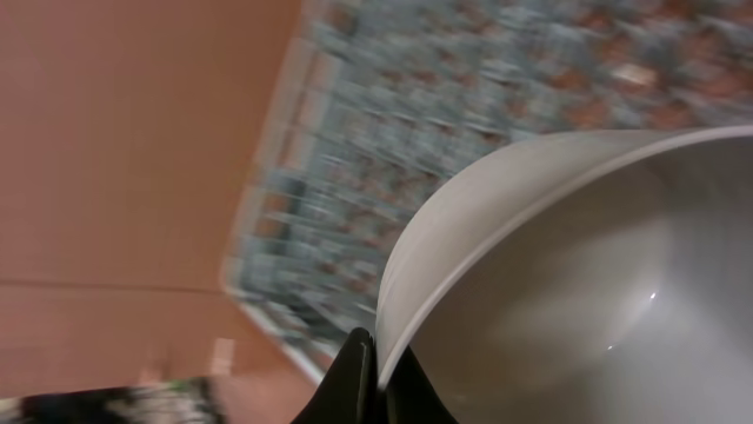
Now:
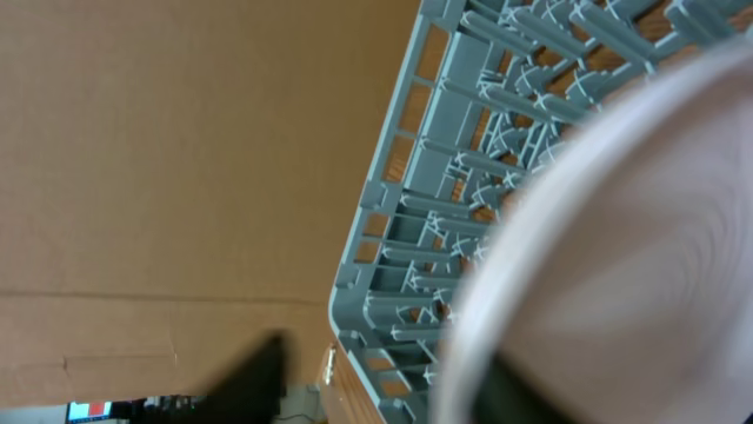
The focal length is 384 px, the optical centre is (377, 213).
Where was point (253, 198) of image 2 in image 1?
[157, 189]
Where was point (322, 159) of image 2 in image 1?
[224, 158]
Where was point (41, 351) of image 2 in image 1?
out of view
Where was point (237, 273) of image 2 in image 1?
[137, 261]
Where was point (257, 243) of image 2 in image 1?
[159, 232]
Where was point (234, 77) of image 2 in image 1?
[146, 79]
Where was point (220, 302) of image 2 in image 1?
[118, 289]
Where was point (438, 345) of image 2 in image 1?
[327, 300]
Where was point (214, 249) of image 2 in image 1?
[115, 235]
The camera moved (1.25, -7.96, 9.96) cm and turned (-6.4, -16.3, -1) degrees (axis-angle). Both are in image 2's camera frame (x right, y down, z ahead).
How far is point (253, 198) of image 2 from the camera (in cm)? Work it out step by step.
Match in image 1: (157, 189)
Lens distortion: small
Without the rotation = (157, 189) rotated by (6.4, 16.3, 1) degrees = (284, 148)
Shift in y = 148 - 198 = -50 px
Pixels from centre = 148 - 213 = -65 px
Depth = (focal length * move down - pixels from centre * move ahead) / shift = (384 * (-7.96) - (-65) * 9.96) / (-50) = (-3056.64 - (-647.4)) / (-50) = -2409.24 / (-50) = 48.2 cm
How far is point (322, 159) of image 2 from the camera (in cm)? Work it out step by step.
Match in image 1: (224, 158)
Lens distortion: small
Without the rotation = (224, 158) rotated by (6.4, 16.3, 1) degrees = (340, 117)
Shift in y = 117 - 159 = -42 px
Pixels from centre = 117 - 213 = -96 px
Depth = (focal length * move down - pixels from centre * move ahead) / shift = (384 * (-7.96) - (-96) * 9.96) / (-42) = (-3056.64 - (-956.16)) / (-42) = -2100.48 / (-42) = 50.0 cm
